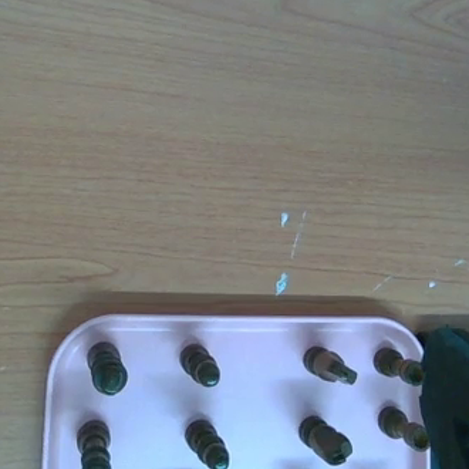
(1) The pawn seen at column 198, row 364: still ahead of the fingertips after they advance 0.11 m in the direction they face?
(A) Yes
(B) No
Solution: A
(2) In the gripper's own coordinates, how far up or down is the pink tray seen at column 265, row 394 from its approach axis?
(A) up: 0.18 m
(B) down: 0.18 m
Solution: B
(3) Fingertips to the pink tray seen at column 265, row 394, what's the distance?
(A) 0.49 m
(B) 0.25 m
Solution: B
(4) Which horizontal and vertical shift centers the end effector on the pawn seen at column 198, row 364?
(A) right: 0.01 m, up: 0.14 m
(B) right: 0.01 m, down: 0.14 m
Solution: B
